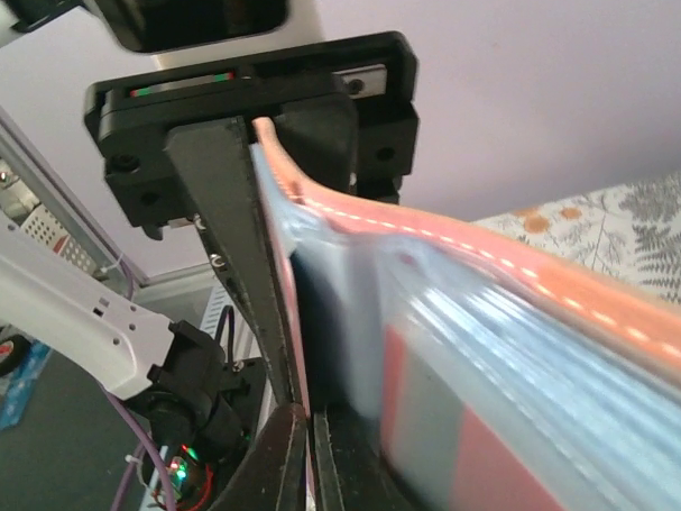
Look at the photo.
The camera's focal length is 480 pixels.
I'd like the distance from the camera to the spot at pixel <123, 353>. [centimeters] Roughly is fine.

37 cm from the camera.

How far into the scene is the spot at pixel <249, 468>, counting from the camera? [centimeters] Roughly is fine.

Close to 7 cm.

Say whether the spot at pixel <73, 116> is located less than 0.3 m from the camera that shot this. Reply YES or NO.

NO.

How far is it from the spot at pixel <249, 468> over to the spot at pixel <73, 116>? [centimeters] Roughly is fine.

Best guess: 66 cm.

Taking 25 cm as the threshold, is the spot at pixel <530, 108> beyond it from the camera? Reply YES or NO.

YES.

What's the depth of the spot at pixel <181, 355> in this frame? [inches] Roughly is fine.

I'd estimate 16 in.

